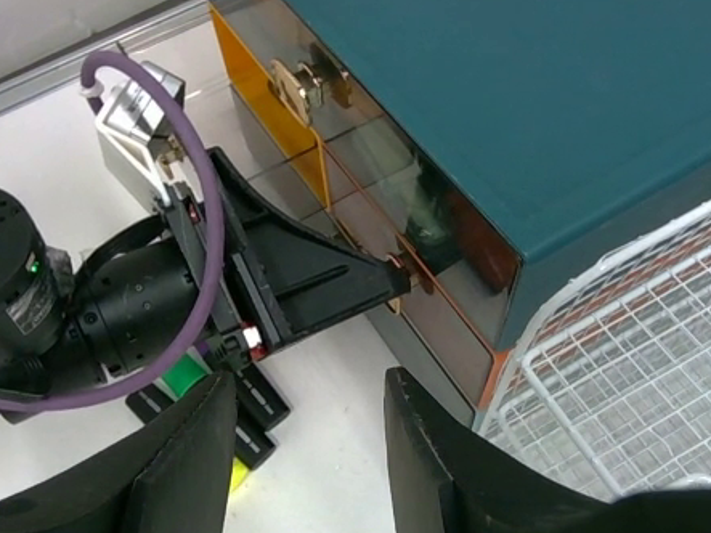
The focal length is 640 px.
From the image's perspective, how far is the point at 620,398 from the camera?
42.4 cm

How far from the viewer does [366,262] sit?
32.2cm

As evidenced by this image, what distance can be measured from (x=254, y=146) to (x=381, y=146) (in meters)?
0.274

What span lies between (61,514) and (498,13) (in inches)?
11.25

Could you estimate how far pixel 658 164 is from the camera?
24.0 centimetres

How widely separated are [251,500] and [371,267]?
19.0cm

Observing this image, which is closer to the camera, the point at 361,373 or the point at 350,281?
the point at 350,281

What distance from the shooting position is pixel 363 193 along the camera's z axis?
13.62 inches

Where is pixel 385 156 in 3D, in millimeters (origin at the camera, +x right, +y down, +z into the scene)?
(14, -50, 292)

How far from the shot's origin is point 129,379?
28.1 cm

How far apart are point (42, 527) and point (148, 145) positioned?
0.865 ft

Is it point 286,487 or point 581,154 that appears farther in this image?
point 286,487

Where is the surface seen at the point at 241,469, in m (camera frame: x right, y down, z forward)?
(-0.075, 0.134, 0.409)

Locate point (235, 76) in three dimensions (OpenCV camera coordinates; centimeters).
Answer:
(-9.3, -14.5, 49.1)

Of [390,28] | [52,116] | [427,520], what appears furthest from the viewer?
[52,116]

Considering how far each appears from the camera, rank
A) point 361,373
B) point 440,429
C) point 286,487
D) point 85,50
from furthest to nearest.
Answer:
point 85,50 > point 361,373 > point 286,487 > point 440,429

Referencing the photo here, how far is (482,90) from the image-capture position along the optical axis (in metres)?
0.269

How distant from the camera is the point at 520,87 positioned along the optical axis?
0.881ft

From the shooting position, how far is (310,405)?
44.0 cm

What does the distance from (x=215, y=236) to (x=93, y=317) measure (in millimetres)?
65

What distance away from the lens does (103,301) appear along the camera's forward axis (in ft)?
0.894

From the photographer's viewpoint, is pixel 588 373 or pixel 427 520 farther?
pixel 588 373

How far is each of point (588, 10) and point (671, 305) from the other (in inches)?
9.67
